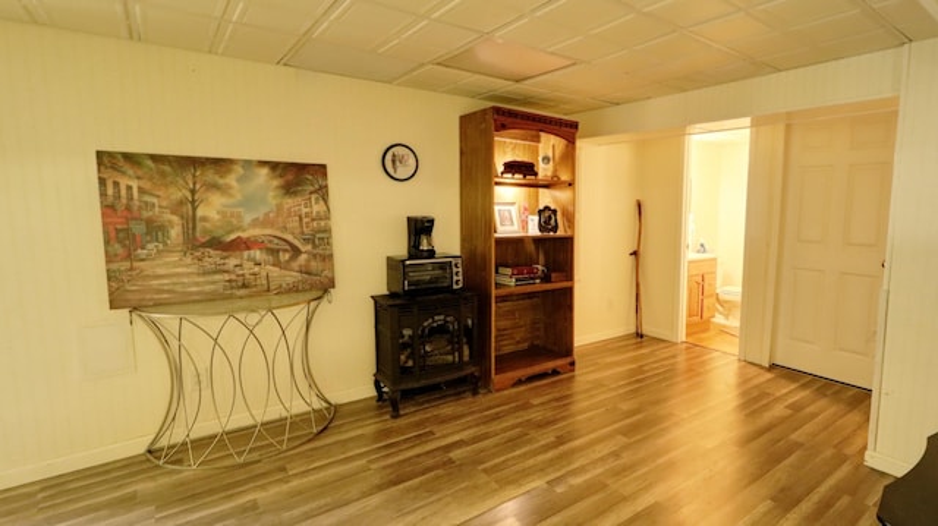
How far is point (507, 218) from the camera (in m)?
4.168
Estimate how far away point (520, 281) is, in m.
3.965
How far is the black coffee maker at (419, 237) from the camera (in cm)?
359.8
